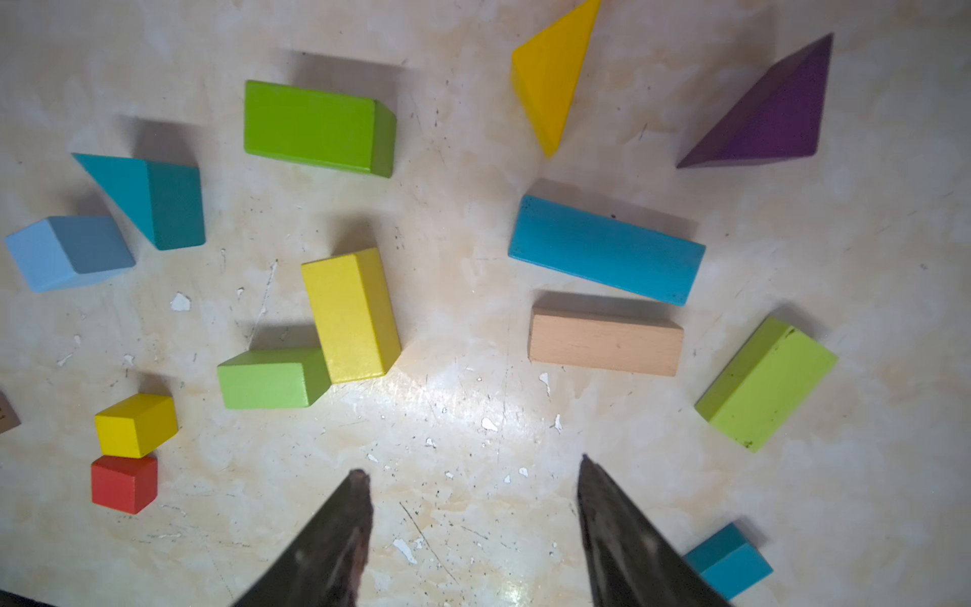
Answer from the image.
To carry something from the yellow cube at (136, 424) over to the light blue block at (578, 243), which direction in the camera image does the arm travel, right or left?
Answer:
right
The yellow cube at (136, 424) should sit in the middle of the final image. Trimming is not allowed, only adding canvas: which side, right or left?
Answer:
left
